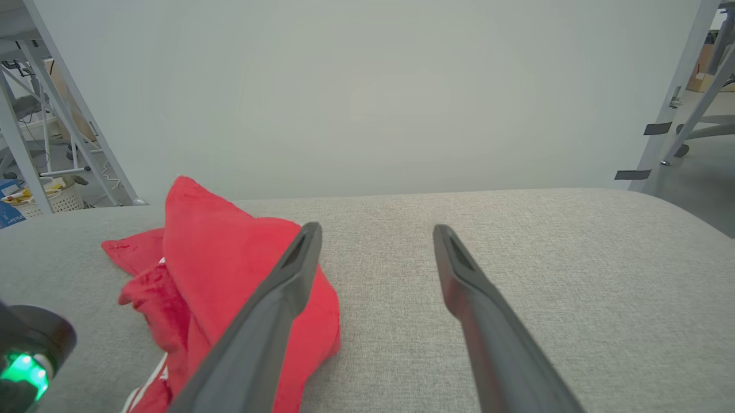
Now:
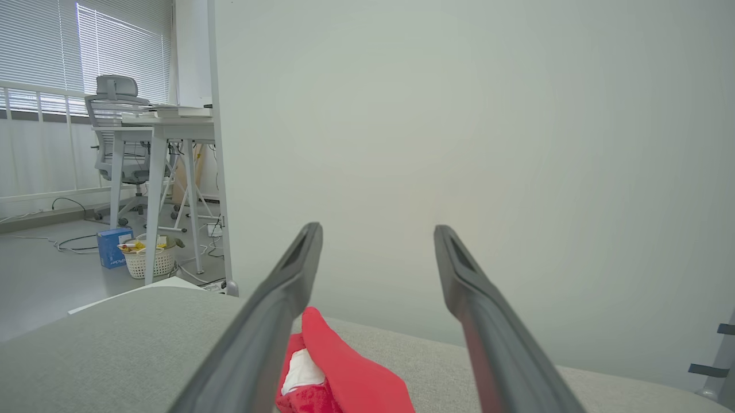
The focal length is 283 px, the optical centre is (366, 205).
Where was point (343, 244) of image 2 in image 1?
[246, 121]
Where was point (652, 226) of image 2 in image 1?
[581, 23]
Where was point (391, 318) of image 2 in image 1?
[323, 193]
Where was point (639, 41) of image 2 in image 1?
out of view
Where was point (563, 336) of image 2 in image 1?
[492, 169]
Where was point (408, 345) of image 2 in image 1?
[328, 202]
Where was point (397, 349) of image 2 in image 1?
[314, 208]
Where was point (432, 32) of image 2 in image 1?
out of view
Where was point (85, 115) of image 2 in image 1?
out of view
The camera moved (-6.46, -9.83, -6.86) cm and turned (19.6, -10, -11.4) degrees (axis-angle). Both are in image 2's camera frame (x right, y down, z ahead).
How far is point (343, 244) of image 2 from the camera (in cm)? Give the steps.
Same point in image 1: (246, 121)
Lens distortion: small
Corrected for the turn = (246, 121) rotated by (-19.6, 10, 11.4) degrees = (313, 206)
Disparity in y = 206 - 244 = -38 px
Pixels from centre = 206 - 205 = 1 px
Depth = (focal length * move down - pixels from centre * move ahead) / disparity = (283 * (-9.83) - 1 * (-6.86)) / (-38) = (-2781.89 - (-6.86)) / (-38) = -2775.03 / (-38) = 73.0 cm
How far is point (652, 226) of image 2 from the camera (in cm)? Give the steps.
Same point in image 1: (581, 23)
Lens distortion: too large to triangulate
Depth by eye ≈ 48.5 cm
